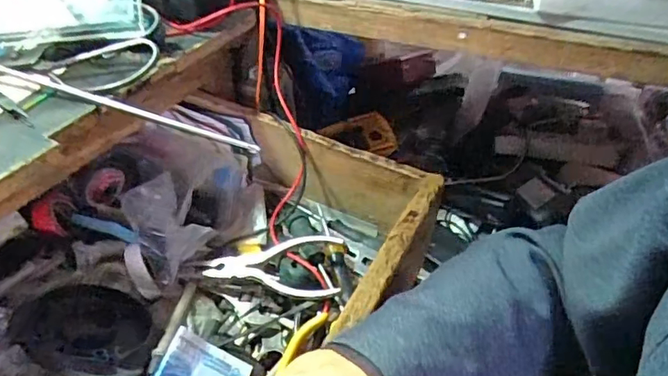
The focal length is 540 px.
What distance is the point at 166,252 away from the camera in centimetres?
49.0

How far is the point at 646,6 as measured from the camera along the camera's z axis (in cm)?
47.7

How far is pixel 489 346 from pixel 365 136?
24.90 inches

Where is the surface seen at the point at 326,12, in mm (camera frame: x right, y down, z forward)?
(-8, -187, 573)

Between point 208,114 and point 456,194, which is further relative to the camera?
point 456,194

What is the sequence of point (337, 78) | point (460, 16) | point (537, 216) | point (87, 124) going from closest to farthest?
1. point (87, 124)
2. point (460, 16)
3. point (537, 216)
4. point (337, 78)

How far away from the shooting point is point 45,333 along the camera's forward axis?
39.6cm

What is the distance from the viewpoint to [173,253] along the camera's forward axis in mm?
492

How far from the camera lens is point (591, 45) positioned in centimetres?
49.1

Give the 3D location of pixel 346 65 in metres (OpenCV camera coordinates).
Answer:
(0.023, -0.218, 0.956)

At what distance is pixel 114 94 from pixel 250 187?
18.2 cm

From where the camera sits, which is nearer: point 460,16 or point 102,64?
point 102,64

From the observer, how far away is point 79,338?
400 millimetres

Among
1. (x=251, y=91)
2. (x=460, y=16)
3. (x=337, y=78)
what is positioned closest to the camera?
(x=460, y=16)

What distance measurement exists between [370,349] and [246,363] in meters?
0.17

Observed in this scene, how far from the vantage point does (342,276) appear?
1.623 ft

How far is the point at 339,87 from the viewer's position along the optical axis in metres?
1.01

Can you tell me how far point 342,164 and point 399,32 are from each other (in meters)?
0.15

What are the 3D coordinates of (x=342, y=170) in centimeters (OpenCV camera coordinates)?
(0.9, -1.8, 54.8)

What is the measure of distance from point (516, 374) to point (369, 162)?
0.26 meters

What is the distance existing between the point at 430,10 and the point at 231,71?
0.782ft

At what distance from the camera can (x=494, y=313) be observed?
32.7 cm

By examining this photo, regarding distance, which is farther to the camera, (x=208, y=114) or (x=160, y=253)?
(x=208, y=114)
